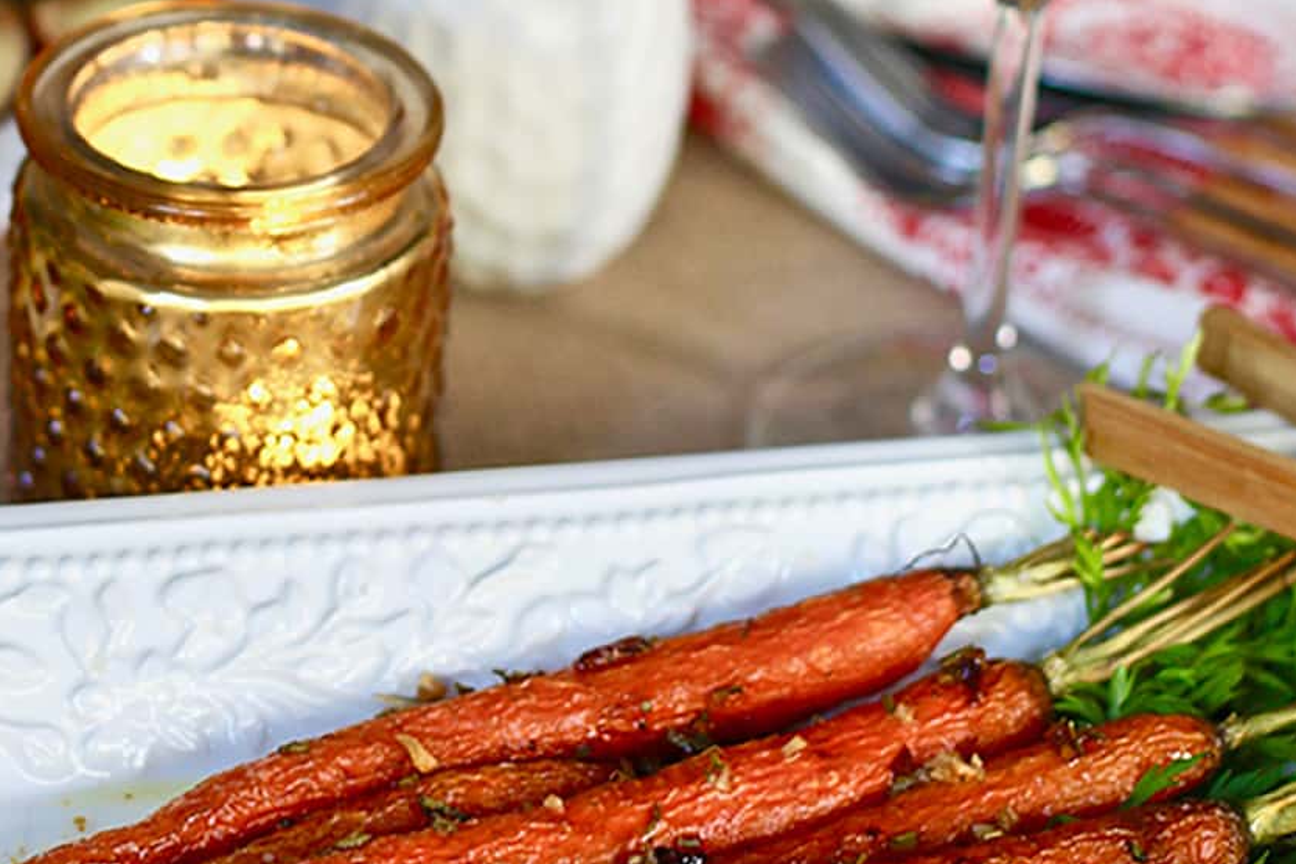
How wide is the gold candle jar at 224,255, for grasping purposes? Reply in plain English.
Answer: To fit around the gold candle jar at 224,255, the fingers should spread 7 centimeters.
